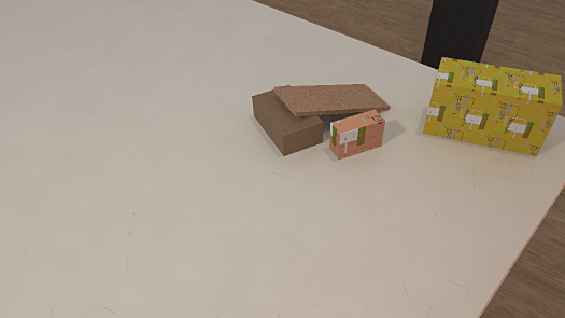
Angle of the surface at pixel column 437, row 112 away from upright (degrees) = 0
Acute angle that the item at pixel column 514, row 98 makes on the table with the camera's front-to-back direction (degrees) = 66
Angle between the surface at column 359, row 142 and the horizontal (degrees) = 90
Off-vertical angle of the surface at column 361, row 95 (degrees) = 74
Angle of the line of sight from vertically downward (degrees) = 48
